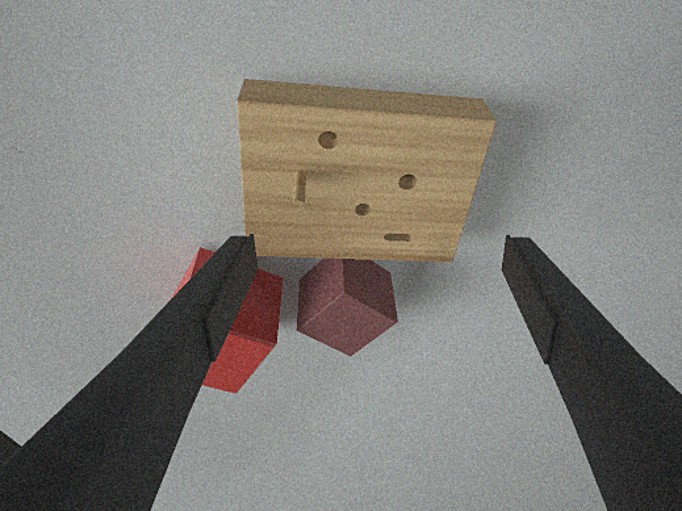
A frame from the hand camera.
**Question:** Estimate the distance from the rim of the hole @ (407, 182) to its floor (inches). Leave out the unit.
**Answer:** 0.3

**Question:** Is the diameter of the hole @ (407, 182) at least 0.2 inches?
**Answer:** yes

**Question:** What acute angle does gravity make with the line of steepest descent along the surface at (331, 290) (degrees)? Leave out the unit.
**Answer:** 1

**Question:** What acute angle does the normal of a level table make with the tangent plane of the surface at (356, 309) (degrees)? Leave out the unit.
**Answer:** 89

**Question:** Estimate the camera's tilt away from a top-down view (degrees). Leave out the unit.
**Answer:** 43

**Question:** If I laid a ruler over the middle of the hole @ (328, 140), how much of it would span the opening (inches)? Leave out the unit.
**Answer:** 0.3

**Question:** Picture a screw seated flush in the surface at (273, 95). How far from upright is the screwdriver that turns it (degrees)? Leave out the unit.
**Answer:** 90

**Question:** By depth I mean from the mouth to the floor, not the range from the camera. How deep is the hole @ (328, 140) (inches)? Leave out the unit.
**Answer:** 0.2

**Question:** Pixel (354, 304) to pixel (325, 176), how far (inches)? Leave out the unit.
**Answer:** 2.3

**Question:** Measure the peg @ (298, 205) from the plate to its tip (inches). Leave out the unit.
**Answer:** 0.8

